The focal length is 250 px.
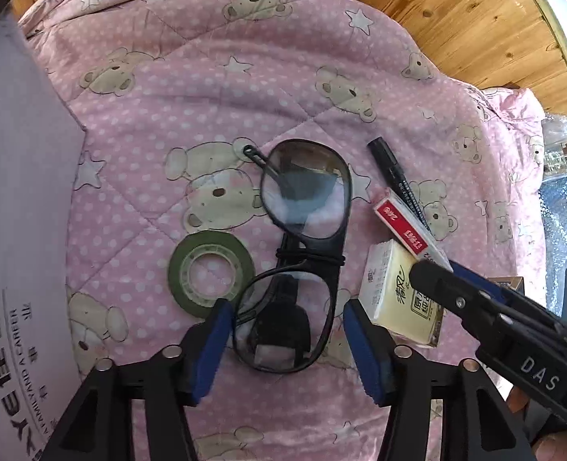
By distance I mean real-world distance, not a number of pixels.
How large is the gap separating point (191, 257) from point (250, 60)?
5.82 inches

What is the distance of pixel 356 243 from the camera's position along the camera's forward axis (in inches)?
6.22

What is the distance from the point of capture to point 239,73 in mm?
144

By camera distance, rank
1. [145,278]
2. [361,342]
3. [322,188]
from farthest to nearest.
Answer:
1. [322,188]
2. [145,278]
3. [361,342]

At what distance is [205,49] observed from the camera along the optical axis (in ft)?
0.469

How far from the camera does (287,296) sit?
0.439ft

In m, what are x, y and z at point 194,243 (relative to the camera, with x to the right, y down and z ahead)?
(-0.047, 0.006, 0.123)

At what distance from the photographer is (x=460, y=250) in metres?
0.192

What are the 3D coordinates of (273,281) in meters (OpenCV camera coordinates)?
(-0.006, 0.028, 0.132)

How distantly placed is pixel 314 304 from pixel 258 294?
0.037 metres

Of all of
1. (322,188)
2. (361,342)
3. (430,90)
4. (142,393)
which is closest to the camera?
(142,393)

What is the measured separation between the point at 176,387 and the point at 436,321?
6.70 inches

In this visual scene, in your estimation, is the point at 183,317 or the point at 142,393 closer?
the point at 142,393

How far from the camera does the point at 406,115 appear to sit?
0.604 feet

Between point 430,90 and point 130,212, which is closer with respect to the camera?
point 130,212

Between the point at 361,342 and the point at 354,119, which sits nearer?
the point at 361,342

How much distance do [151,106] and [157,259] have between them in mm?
97

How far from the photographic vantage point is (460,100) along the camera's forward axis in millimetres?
226

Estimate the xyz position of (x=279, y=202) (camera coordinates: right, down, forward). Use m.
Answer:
(-0.002, -0.016, 0.138)

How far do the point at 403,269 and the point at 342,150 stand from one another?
92 mm

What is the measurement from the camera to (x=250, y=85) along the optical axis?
14.1 cm

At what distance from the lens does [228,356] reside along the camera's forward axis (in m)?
0.125
